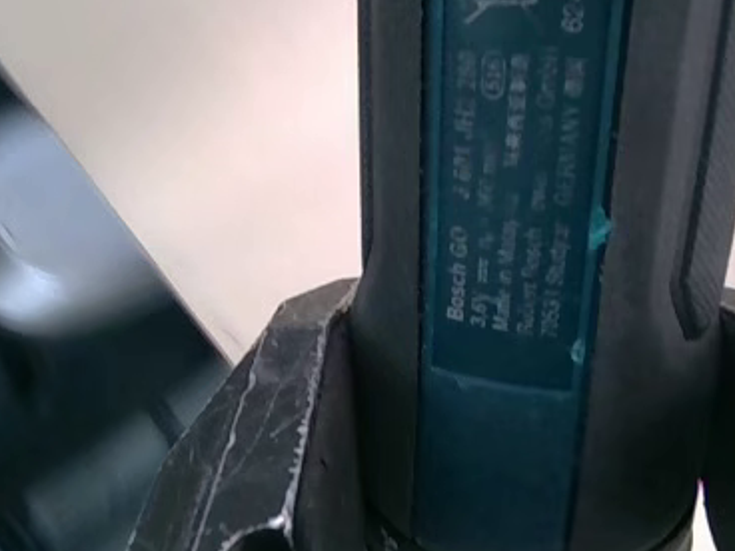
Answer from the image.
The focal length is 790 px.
In this photo, of point (610, 286) and point (178, 48), the one closer to the camera is point (610, 286).
In this photo, of point (404, 442) and point (92, 156), the one closer to the camera is point (404, 442).
In this photo, of point (520, 76) and point (404, 532), the one closer to the camera is point (520, 76).
The camera sees point (592, 376) at a depth of seven centimetres.
